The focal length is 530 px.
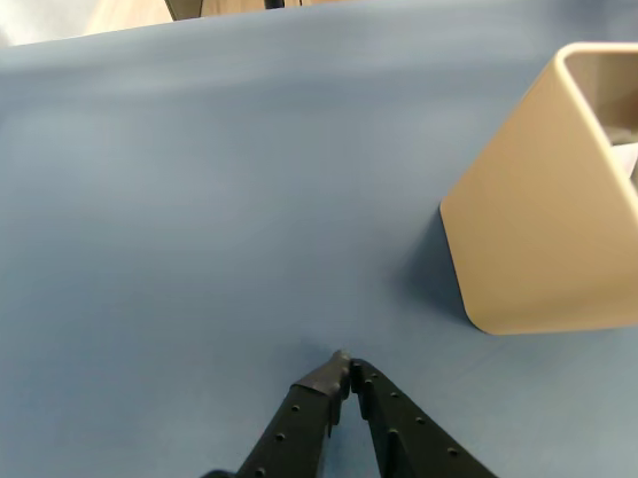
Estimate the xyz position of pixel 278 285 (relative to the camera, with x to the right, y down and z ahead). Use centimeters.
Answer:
(-1.3, 1.5, 16.7)

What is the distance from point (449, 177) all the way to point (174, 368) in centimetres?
11.4

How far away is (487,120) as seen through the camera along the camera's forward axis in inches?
7.59

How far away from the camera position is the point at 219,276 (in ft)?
0.555

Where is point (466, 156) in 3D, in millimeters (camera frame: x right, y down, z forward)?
(55, -30, 186)

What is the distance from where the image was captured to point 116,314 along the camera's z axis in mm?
163

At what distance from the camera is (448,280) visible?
0.161 m

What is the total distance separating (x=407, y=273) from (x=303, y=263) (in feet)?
0.111

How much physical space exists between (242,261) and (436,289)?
0.208 feet

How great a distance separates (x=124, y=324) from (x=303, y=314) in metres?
0.059

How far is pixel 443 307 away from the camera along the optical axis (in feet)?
0.514

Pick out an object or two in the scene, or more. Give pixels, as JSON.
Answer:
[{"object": "mat", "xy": [163, 206]}, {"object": "light wood floor", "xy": [130, 1]}]

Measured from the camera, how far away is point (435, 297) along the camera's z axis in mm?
159

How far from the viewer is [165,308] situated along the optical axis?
16.4cm

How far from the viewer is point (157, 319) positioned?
0.533 ft
